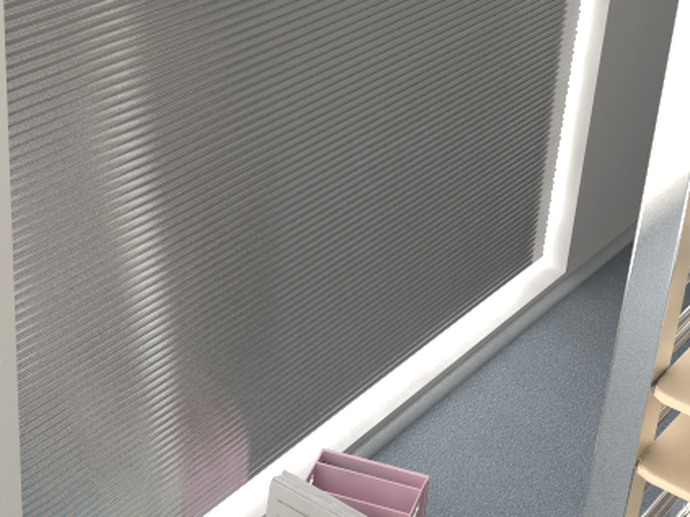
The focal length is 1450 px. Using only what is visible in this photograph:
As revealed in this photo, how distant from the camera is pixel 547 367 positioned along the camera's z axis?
3862 mm

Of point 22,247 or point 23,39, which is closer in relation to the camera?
point 23,39

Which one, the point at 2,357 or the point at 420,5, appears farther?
the point at 420,5

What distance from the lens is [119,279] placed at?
263cm

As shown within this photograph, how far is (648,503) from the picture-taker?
3.42m

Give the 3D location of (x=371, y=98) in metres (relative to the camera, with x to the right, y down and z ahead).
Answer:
(0.06, -0.34, 3.09)

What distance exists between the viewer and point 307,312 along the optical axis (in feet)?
10.5

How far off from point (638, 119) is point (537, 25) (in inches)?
29.4

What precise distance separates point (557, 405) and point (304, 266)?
0.94 metres

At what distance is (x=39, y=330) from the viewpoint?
8.26 ft

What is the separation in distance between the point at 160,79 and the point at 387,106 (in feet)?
2.49

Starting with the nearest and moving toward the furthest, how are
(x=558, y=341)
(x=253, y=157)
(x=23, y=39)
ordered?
(x=23, y=39) < (x=253, y=157) < (x=558, y=341)

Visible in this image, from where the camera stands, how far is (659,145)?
6.93 ft

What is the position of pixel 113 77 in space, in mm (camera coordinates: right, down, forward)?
(-380, -299, 2413)

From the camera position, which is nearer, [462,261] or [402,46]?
[402,46]

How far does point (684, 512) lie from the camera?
2.92 meters

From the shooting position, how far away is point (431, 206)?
3501 mm

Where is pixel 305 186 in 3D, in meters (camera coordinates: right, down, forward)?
(-0.08, -0.15, 3.01)

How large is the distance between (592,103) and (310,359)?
3.80 ft

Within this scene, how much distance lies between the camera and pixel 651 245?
2190 mm

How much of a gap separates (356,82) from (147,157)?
61 cm

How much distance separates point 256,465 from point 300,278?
0.45m

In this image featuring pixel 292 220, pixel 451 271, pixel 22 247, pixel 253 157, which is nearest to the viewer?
pixel 22 247
